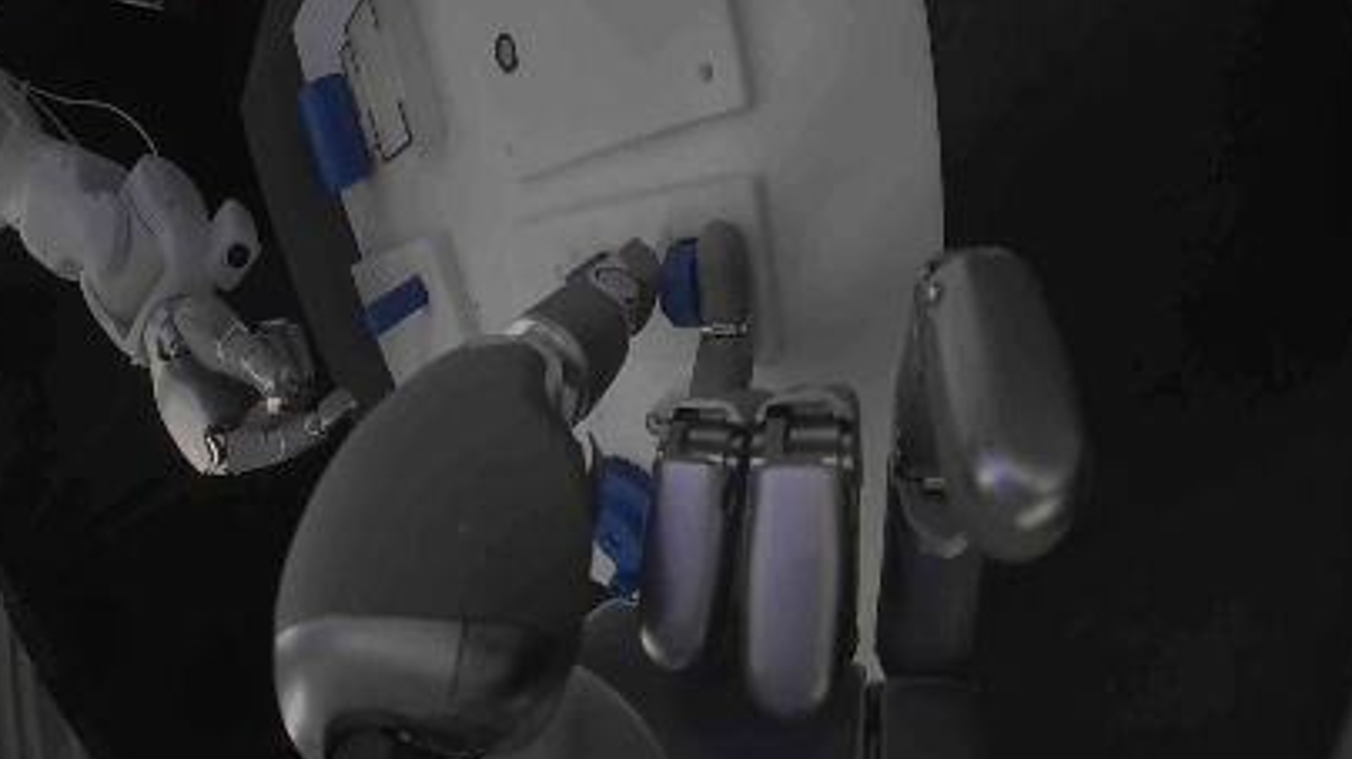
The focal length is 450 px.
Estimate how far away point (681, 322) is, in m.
0.14
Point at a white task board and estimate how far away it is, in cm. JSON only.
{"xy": [617, 8], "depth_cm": 12.5}
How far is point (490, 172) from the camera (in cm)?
20.1
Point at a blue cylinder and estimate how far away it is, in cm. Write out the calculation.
Position in the image: (332, 125)
Opposite edges: (318, 82), (350, 184)
Apparent size = sqrt((350 - 318)^2 + (184 - 82)^2) = 107 px
Physical size: about 5.9 cm
Depth = focal length * physical size / apparent size = 450 * 5.9 / 107 = 24.8 cm
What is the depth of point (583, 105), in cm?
14.7
